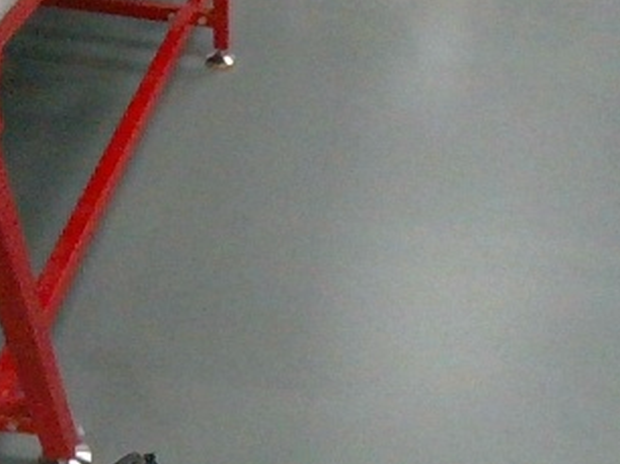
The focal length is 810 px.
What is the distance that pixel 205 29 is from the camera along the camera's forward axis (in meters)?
2.584

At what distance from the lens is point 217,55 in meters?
2.391

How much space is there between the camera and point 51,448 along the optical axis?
1265 mm

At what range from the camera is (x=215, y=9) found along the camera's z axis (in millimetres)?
2307
